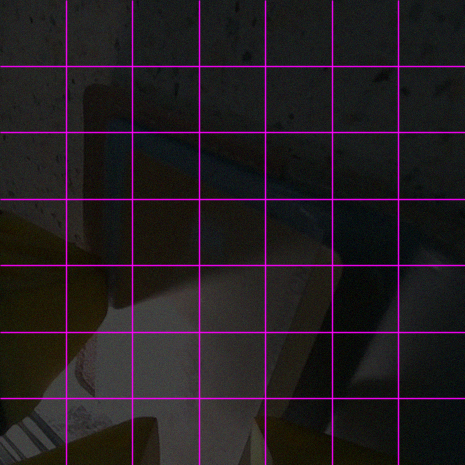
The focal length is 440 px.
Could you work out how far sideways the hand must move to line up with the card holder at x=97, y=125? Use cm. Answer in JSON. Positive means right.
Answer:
{"right_cm": -2.8}
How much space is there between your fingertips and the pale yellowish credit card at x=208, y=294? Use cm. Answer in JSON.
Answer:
{"estimate_cm": 3.1}
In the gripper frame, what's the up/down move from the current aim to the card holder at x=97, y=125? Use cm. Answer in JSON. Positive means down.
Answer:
{"down_cm": -5.6}
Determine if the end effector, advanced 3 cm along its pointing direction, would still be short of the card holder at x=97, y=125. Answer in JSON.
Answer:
{"estimate": true}
